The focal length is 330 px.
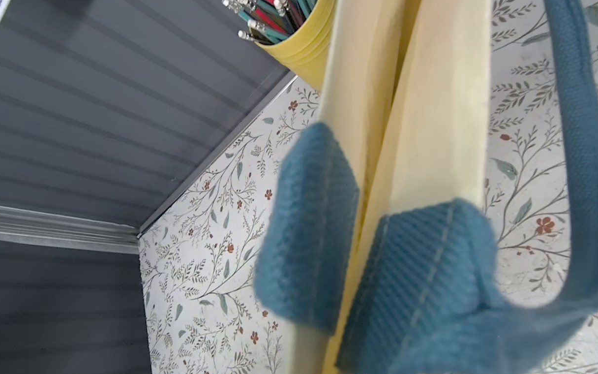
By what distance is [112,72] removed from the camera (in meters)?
0.54

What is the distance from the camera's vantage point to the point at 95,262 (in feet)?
2.43

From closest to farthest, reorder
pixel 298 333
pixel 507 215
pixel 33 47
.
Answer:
pixel 298 333
pixel 507 215
pixel 33 47

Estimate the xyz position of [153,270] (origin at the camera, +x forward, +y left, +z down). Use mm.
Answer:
(742, 314, 172)

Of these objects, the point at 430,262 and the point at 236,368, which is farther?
the point at 236,368

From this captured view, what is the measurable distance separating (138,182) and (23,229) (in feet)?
0.68

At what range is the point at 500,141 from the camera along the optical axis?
35.4cm

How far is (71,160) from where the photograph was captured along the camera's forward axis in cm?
63.2

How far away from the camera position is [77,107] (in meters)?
0.56

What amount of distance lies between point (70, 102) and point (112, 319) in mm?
406

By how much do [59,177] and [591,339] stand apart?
815 millimetres

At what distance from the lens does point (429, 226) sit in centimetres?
6.9

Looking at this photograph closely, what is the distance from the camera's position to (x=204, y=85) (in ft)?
1.97

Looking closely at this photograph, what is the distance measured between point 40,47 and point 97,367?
0.52m

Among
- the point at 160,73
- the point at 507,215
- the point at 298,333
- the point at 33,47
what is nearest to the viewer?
the point at 298,333

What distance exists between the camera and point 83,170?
2.162ft

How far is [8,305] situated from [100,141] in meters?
0.30

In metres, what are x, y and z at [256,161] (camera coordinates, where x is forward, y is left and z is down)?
(0.606, 0.073, -0.041)

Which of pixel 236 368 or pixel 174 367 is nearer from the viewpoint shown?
pixel 236 368

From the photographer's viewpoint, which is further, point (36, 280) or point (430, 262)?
point (36, 280)

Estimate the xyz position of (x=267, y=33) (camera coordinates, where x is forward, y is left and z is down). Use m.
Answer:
(0.393, 0.034, -0.163)

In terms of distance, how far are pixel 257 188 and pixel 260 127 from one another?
0.11m

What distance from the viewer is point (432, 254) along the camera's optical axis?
6.6 cm
